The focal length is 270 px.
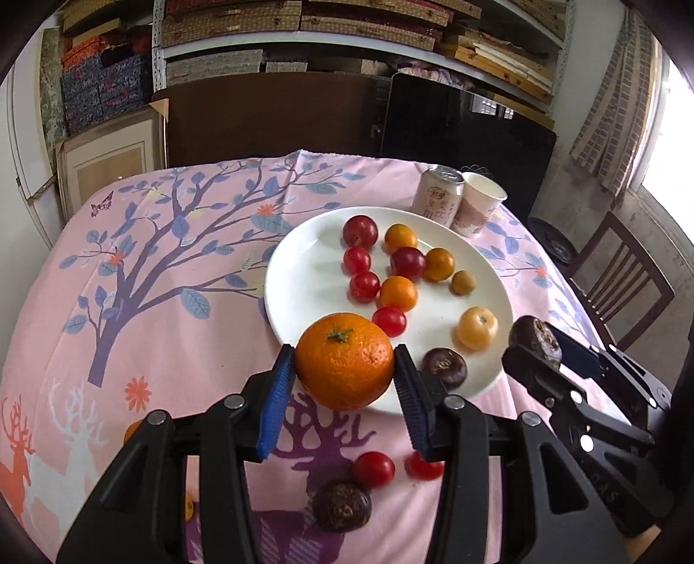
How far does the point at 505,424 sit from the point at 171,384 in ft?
0.771

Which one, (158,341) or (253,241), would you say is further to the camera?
(253,241)

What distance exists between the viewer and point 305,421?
186mm

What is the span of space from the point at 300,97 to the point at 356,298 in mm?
913

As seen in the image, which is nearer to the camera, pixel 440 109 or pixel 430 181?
pixel 430 181

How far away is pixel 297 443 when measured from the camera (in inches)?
6.84

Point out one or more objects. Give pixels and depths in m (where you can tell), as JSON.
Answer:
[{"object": "dark fruit", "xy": [343, 506], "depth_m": 0.130}, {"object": "white plate", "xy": [304, 278], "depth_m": 0.267}, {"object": "chair", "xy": [620, 286]}]

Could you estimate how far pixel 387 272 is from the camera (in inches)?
11.61

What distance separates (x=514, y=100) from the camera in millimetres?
868

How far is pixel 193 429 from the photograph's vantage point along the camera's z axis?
2.56 inches

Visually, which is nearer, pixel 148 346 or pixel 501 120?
pixel 148 346

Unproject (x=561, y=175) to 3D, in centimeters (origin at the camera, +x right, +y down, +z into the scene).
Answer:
(120.9, -61.1, 101.6)

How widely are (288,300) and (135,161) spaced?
3.377 ft

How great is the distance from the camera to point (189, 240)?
0.298 metres

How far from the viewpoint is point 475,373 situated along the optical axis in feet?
0.696

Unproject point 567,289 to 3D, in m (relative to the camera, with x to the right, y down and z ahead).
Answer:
(0.358, 0.005, 0.315)

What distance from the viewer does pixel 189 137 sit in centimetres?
79.8

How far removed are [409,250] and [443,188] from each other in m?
0.115
